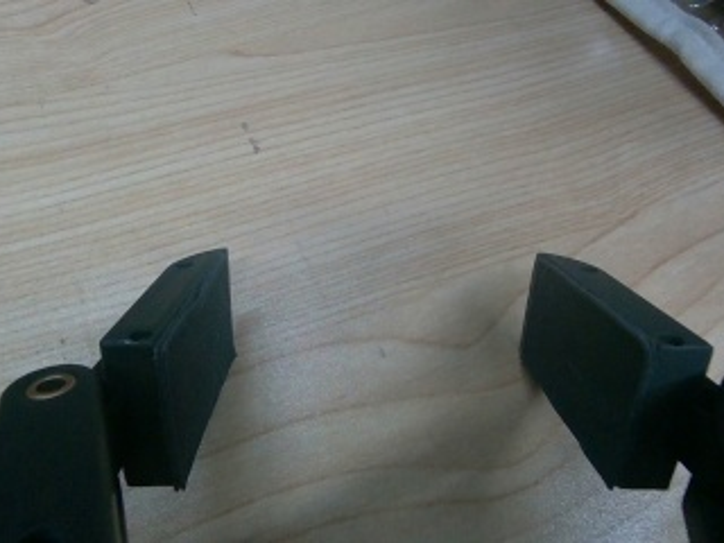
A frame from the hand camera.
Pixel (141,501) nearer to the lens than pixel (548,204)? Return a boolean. True
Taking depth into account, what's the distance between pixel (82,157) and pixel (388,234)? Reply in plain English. roughly 84 millimetres
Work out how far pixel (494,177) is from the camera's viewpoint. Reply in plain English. Pixel (494,177) sits about 131 millimetres away.
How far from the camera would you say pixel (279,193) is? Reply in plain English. Pixel (279,193) sits about 125 millimetres away.
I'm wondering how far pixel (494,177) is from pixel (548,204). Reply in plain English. That's roughly 15 millimetres.
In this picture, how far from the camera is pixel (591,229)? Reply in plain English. The camera is 125 millimetres from pixel (591,229).
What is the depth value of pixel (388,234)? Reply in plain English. About 121 millimetres.
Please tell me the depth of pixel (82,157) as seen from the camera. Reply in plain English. It's roughly 127 millimetres from the lens.
